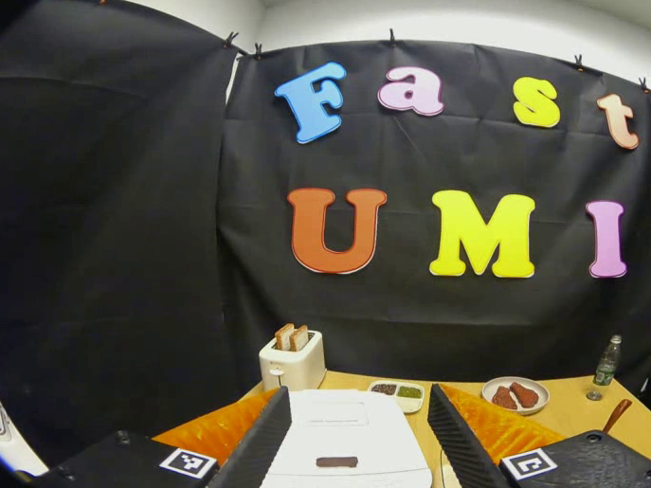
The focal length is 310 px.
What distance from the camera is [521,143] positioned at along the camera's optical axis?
0.770 metres

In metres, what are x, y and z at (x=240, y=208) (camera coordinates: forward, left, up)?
(0.972, 0.285, 0.132)

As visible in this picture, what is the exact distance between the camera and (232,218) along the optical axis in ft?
3.187

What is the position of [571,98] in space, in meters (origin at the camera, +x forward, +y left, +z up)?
(0.701, -0.860, 0.635)

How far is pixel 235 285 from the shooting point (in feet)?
3.231

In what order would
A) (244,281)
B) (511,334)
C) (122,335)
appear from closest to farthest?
(122,335) < (511,334) < (244,281)

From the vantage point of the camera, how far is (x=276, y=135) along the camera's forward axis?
98.5 cm

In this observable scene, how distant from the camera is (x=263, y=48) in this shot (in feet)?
3.285

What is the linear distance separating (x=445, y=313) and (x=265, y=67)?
3.952 ft

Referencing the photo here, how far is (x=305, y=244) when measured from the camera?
3.115 ft

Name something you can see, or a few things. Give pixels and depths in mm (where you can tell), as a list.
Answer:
- white rice cooker (341, 468)
- toaster (292, 361): 614 mm
- two-part sauce dish (397, 389): 693 mm

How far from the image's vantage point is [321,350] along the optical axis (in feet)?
2.494

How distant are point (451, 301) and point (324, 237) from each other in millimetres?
451

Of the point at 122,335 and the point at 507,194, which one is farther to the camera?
the point at 507,194

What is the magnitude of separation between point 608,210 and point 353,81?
3.326 ft

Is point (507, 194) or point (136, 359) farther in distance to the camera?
point (507, 194)

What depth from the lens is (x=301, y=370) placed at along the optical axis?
0.618 metres

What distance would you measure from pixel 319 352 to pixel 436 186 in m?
0.646
